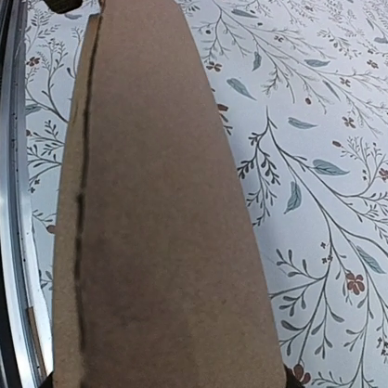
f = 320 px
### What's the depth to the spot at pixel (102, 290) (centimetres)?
The camera is 6.3 centimetres from the spot at pixel (102, 290).

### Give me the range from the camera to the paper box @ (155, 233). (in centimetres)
I'd estimate 7.4 centimetres.

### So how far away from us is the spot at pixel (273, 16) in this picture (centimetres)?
The spot at pixel (273, 16) sits about 34.5 centimetres away.

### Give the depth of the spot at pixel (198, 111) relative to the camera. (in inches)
The camera is 4.1 inches from the spot at pixel (198, 111).

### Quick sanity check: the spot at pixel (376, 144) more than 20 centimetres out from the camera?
yep

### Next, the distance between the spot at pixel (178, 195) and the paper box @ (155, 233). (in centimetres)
1.3 centimetres or so.

